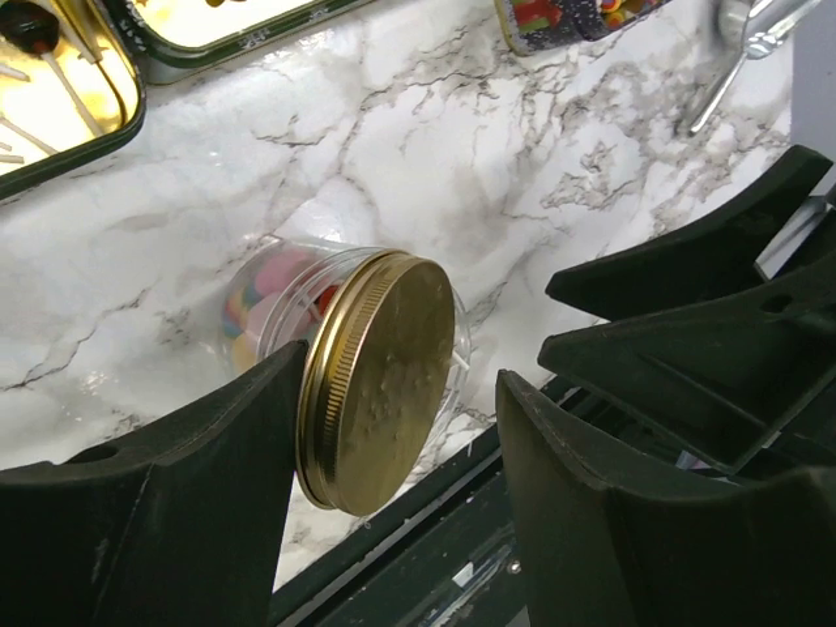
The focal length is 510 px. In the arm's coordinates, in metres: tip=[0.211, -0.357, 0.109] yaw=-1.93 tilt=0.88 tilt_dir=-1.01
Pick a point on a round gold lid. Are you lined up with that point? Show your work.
Round gold lid: at (382, 349)
Spot straight below the gripper: (392, 380)
Gap right in the image ~ -0.005 m
Gap up in the image ~ 0.011 m
Image right, in the arm's axes = (cos(yaw), sin(yaw)) = (cos(-1.93), sin(-1.93)) = (-0.352, -0.936)
Image up, in the arm's axes = (-sin(yaw), cos(yaw)) = (0.936, -0.352)
Move = gap right * image right + gap up * image up = -0.005 * (-0.352, -0.936) + 0.011 * (0.936, -0.352) = (0.012, 0.001) m
Goal = tip + move = (0.211, -0.357) + (0.012, 0.001) = (0.223, -0.356) m
Distance to move = sqrt(0.012**2 + 0.001**2) = 0.012 m
Lined up (within 0.02 m)? 0.012 < 0.02, so yes
